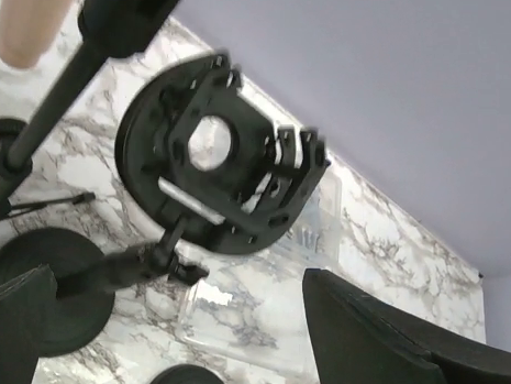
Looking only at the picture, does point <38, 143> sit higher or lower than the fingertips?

Higher.

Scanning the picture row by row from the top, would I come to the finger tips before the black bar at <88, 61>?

No.

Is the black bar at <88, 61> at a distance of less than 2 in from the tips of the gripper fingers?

No.

